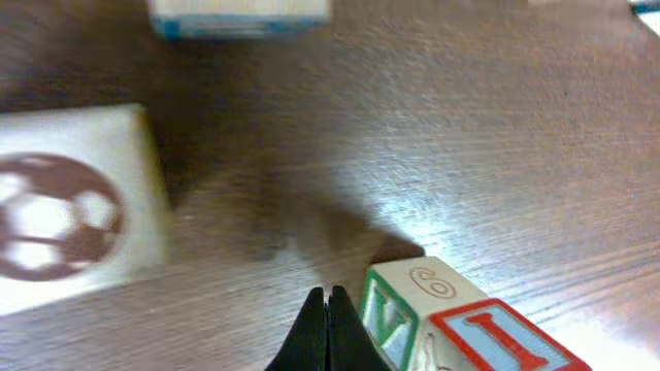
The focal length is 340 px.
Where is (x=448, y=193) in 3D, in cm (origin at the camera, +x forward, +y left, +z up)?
(13.0, -4.5, -0.3)

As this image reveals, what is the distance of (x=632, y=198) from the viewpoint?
198 mm

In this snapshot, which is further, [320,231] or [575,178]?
[575,178]

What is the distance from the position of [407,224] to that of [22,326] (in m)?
0.115

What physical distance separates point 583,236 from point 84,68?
231 mm

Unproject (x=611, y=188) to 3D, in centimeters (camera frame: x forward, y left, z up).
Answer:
(18.3, -15.5, -0.1)

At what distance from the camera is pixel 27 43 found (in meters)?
0.068

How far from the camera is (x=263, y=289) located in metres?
0.107

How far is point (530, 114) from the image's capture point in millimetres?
139

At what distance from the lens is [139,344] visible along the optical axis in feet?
0.309

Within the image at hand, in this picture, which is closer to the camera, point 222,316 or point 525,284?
point 222,316

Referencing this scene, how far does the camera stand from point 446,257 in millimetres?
140

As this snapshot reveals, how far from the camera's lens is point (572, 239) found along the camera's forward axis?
0.180 meters

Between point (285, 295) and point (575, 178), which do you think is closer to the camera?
point (285, 295)

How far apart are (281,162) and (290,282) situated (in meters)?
0.041

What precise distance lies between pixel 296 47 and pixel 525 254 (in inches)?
5.78

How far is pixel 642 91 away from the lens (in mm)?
171

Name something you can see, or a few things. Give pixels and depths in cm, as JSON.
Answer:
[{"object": "red block", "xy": [505, 340], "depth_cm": 8.6}]
